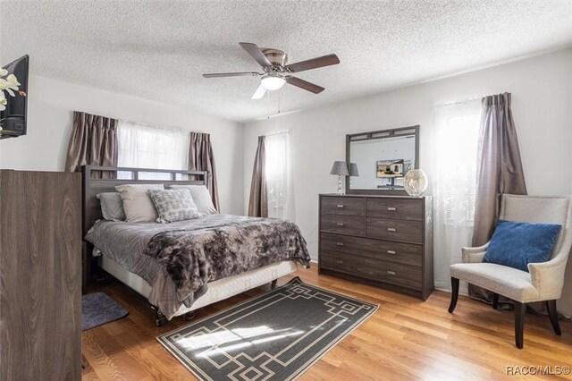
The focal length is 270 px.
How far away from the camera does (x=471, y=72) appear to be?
3.03 m

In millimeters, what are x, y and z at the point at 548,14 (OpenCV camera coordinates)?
(1958, -1311, 2023)

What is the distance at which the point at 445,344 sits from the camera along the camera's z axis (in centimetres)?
208

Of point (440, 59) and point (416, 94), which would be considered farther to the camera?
point (416, 94)

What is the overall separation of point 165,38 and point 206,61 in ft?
1.59

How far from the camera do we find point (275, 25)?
218cm

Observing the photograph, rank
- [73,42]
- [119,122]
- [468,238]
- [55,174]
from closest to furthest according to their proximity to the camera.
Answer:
[55,174] → [73,42] → [468,238] → [119,122]

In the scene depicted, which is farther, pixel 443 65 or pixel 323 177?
pixel 323 177

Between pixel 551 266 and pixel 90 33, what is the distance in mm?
4199

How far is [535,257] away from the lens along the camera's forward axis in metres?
2.29

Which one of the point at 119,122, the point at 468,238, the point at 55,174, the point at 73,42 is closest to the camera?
the point at 55,174

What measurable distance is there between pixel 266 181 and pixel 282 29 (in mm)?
3041

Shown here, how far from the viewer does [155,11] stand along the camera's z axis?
2.03 meters

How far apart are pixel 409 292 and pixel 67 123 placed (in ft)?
15.3

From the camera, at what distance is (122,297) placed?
293cm

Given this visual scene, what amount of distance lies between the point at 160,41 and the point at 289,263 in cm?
265

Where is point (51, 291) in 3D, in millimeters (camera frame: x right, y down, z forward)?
(-985, 422, 1139)

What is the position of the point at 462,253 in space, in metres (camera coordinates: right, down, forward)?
(1.79, 0.64, 2.74)

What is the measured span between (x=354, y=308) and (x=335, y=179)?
2030 millimetres

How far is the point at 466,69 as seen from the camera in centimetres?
298

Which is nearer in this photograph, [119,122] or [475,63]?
[475,63]

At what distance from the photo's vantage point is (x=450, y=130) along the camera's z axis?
3.18 metres

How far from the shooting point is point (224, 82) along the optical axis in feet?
11.2
